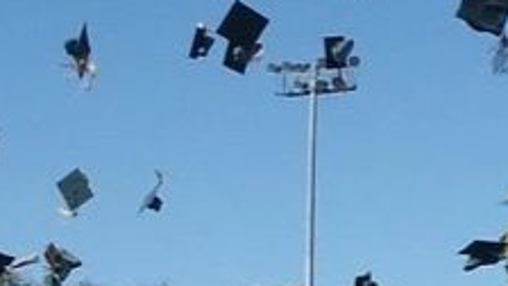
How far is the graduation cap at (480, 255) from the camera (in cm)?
1629.7
